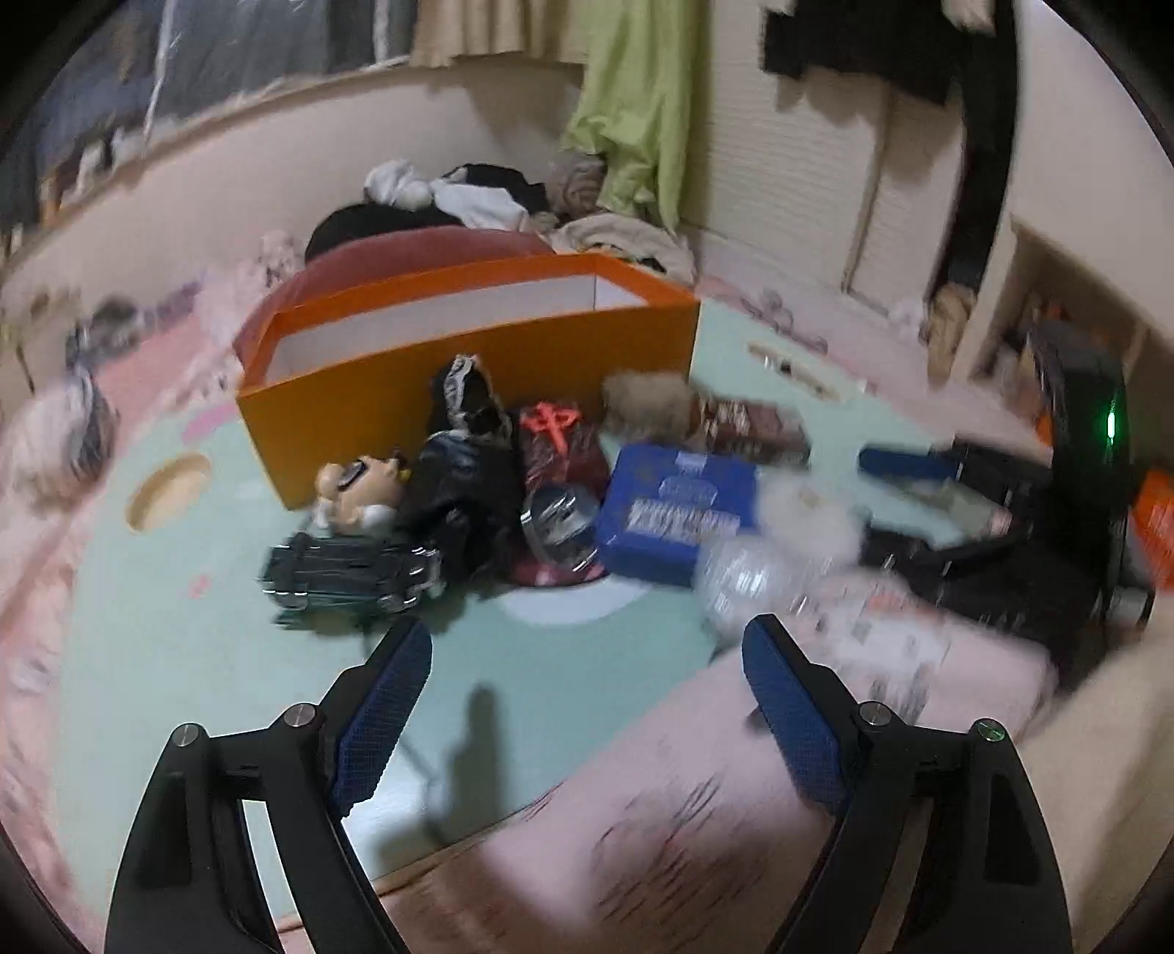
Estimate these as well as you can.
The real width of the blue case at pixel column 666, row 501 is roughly 6 centimeters.
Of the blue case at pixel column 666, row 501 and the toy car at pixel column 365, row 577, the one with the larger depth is the blue case.
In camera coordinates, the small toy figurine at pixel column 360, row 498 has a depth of 17 centimeters.
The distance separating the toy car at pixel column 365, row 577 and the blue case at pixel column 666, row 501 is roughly 12 centimeters.
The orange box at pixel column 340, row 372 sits 17 centimeters from the camera.
